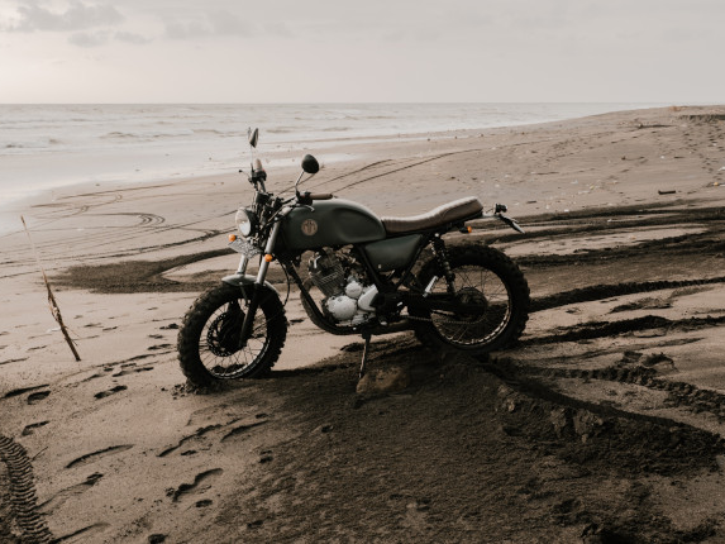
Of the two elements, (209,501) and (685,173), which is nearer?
(209,501)

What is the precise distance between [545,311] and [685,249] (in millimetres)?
2208

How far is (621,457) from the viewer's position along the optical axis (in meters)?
2.93

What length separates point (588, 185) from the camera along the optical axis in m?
11.0

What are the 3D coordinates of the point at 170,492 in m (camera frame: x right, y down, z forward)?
(-0.87, 1.00, 3.06)

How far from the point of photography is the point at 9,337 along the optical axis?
5462mm

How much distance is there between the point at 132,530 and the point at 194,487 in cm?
35

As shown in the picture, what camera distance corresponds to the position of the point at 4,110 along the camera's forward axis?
200ft

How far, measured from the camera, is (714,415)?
3119 mm

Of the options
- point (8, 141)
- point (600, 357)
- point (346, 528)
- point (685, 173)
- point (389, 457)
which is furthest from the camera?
point (8, 141)

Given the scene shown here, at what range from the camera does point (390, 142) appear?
80.0ft

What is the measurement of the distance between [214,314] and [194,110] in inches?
2472

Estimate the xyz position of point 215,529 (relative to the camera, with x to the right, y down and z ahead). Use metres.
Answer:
(-0.59, 1.04, 2.74)

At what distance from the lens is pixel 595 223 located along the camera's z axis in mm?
8190

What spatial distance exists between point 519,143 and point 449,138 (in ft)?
24.0

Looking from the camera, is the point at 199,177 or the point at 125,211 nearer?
the point at 125,211

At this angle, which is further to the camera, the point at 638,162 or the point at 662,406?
the point at 638,162

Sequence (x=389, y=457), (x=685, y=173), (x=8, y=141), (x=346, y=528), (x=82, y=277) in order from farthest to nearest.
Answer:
(x=8, y=141) → (x=685, y=173) → (x=82, y=277) → (x=389, y=457) → (x=346, y=528)

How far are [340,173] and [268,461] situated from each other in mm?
11902

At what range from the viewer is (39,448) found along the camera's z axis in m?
3.57

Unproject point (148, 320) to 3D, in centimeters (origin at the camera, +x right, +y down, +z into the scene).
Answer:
(-180, 41, 569)

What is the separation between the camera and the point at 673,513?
253 centimetres

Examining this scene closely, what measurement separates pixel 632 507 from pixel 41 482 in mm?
2645
